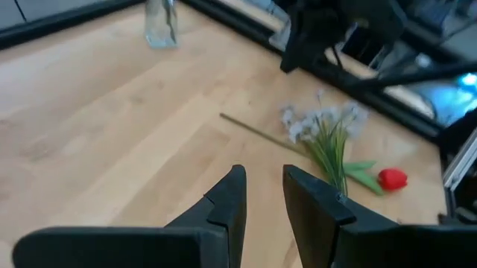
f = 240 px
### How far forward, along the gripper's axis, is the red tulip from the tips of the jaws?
about 247 mm

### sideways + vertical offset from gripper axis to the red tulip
right 237 mm and down 141 mm

